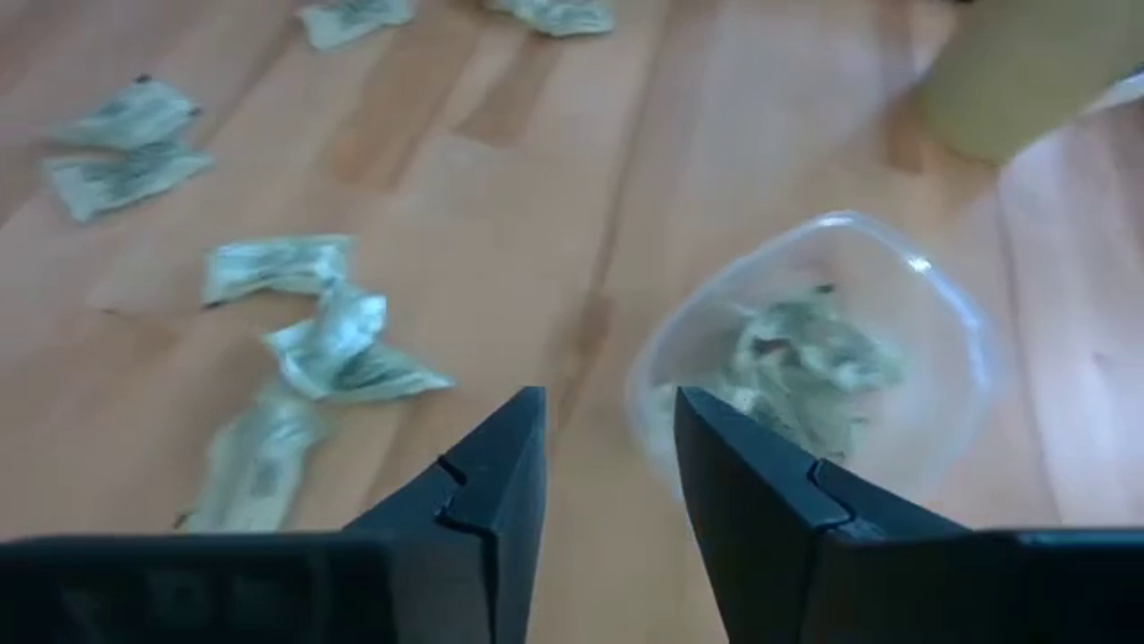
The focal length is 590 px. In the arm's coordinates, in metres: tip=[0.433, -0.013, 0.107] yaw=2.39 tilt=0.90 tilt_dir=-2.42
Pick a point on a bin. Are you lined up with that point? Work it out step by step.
Bin: pixel (812, 358)
Where the gripper would land, going straight down: (557, 534)
Gap right in the image ≈ 0.102 m
Gap up in the image ≈ 0.068 m
Image right, in the arm's axes = (cos(yaw), sin(yaw)) = (cos(2.39), sin(2.39)) = (-0.731, 0.683)
Image up, in the arm's axes = (-sin(yaw), cos(yaw)) = (-0.683, -0.731)
Move = gap right × image right + gap up × image up = 0.102 × (-0.731, 0.683) + 0.068 × (-0.683, -0.731) = (-0.121, 0.020) m
Target = tip + move = (0.433, -0.013) + (-0.121, 0.020) = (0.312, 0.007) m
Length of the move = √((-0.121)² + 0.020²) = 0.123 m
Lined up (within 0.02 m)? 0.123 ≥ 0.02, so no
